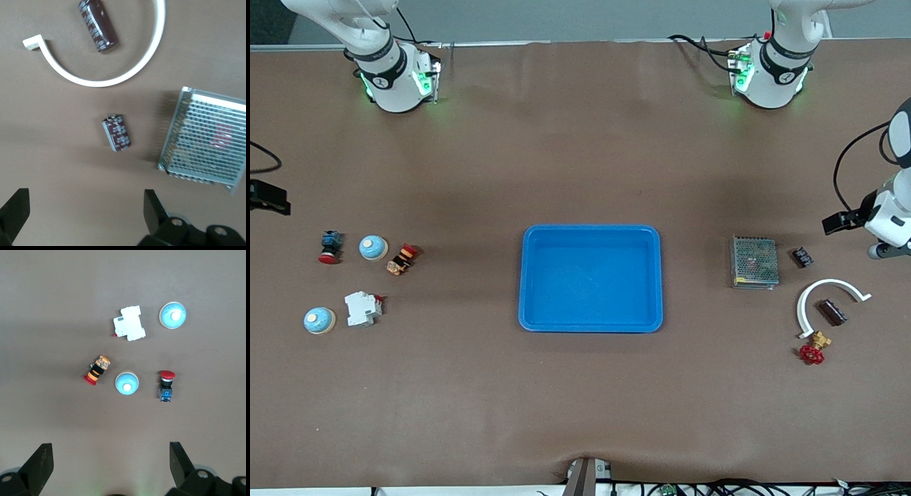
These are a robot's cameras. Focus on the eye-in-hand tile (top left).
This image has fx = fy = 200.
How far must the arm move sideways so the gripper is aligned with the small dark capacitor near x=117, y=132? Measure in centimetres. About 3.6 centimetres to the right, I think.
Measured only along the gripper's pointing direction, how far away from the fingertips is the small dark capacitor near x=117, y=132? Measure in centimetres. Around 11.4 centimetres forward.
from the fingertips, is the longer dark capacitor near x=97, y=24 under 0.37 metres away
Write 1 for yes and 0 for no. 1
